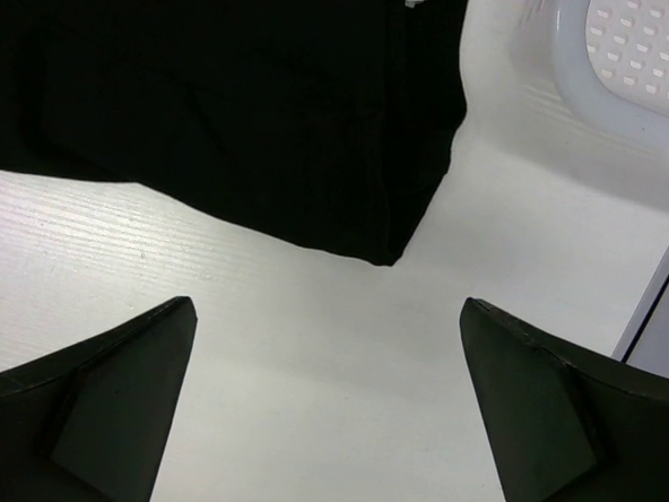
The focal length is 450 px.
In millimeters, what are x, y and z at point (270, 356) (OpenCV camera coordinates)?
(-40, 65, 276)

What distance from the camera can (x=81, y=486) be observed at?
0.083 m

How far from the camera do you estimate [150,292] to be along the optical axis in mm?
255

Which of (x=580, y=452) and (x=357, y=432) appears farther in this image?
(x=357, y=432)

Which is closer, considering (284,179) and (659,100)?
(284,179)

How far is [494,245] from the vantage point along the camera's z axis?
27.7 centimetres

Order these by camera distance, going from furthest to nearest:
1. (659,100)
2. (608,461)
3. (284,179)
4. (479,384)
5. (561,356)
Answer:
(659,100) → (284,179) → (479,384) → (561,356) → (608,461)

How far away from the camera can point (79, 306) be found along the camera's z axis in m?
0.252

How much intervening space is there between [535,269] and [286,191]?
16.7 cm

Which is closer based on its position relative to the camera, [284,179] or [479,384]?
[479,384]

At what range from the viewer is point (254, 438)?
0.290 metres

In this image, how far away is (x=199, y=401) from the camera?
0.278m

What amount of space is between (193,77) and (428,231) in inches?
6.13

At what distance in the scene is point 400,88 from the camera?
232mm

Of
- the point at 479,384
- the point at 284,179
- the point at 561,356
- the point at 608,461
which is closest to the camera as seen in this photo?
the point at 608,461

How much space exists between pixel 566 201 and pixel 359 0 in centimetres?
17.1

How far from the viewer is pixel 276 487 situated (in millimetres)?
302

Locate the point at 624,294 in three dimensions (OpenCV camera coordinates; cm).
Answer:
(19.4, 2.9, 30.0)

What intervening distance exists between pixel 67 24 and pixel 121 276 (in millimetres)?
131

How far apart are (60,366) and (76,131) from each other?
0.176m

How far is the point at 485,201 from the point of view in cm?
26.9

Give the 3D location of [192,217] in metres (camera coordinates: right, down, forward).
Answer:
(-0.079, -0.019, 0.247)

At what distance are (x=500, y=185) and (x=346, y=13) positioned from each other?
0.132m
